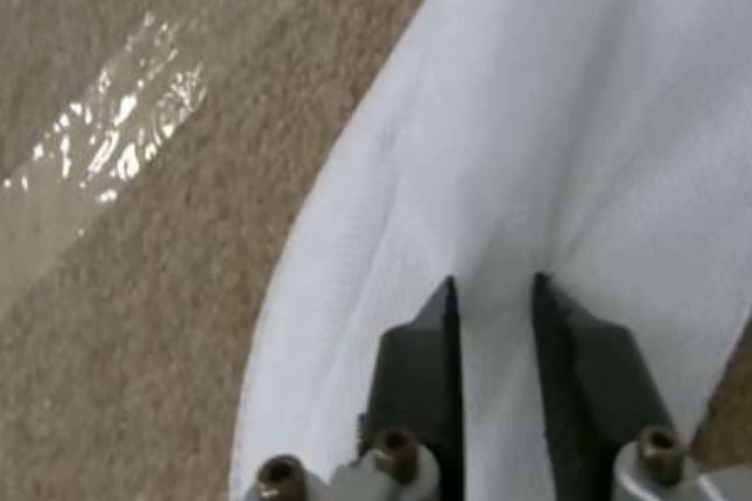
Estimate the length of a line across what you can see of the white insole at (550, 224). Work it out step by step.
Physical size ≈ 9.9 cm
Edge pixels: (351, 121), (746, 325)
Size in pixels = sqrt((746 - 351)^2 + (325 - 121)^2) = 445 px
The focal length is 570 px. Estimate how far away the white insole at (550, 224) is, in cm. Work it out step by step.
Distance = focal length * physical size / size in pixels = 570 * 9.9 / 445 = 12.7 cm
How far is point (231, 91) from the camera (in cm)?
17.1
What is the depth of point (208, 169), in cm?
17.0
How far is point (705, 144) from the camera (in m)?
0.11
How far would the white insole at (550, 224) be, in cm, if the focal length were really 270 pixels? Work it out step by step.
Distance = focal length * physical size / size in pixels = 270 * 9.9 / 445 = 6.0 cm
